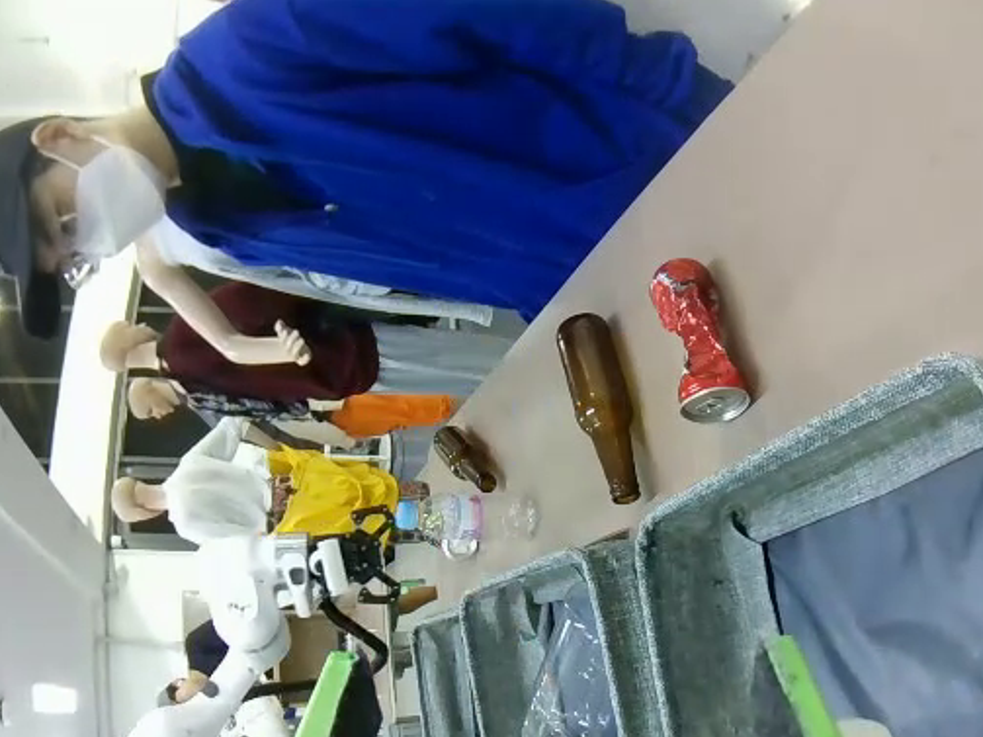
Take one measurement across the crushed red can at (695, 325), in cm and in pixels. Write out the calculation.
Real span ≈ 13.1 cm
Edges: (678, 259), (721, 421)
Apparent span = √((721 - 678)² + (421 - 259)²) = 168 px
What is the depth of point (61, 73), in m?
2.733
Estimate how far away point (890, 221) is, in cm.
38.2
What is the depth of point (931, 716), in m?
0.346
